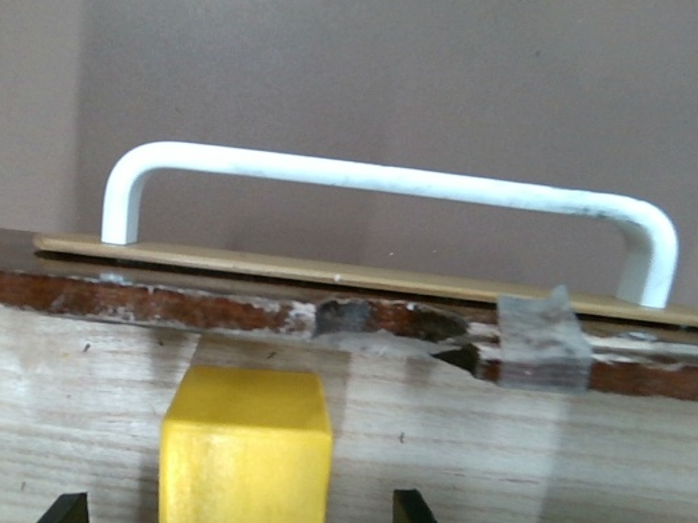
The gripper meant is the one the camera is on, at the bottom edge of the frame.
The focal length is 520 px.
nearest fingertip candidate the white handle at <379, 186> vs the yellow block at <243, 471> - The yellow block.
